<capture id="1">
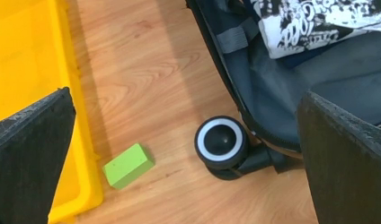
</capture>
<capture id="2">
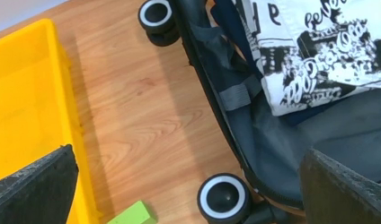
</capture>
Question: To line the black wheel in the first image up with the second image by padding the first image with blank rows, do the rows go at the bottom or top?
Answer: Top.

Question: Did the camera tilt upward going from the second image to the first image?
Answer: No.

